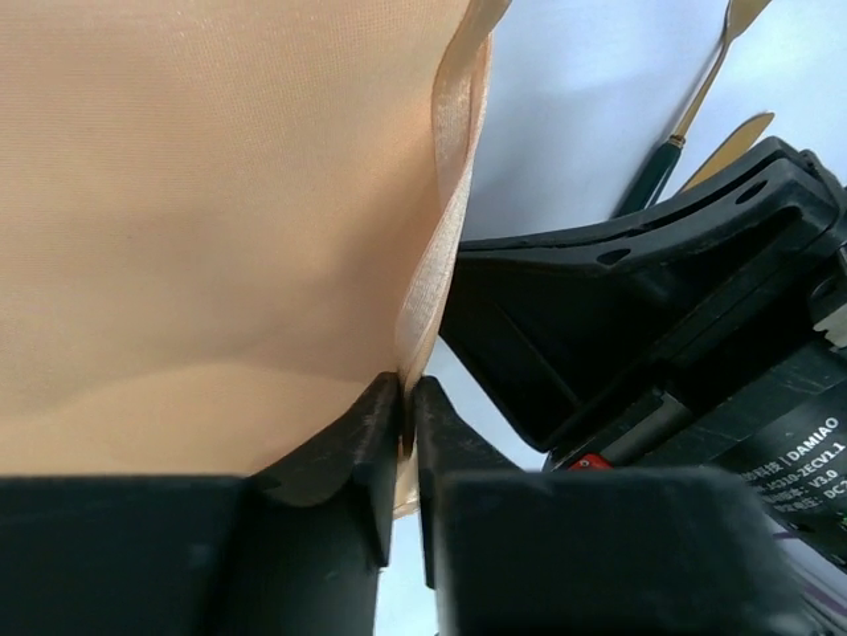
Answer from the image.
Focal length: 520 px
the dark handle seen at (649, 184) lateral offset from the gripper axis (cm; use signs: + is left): -10.9
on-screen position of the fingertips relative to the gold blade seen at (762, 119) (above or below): below
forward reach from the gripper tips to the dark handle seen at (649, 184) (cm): 11.9
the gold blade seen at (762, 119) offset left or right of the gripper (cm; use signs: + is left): -18.8
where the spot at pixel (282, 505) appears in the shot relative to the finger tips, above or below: below
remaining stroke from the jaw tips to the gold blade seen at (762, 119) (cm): 17.8
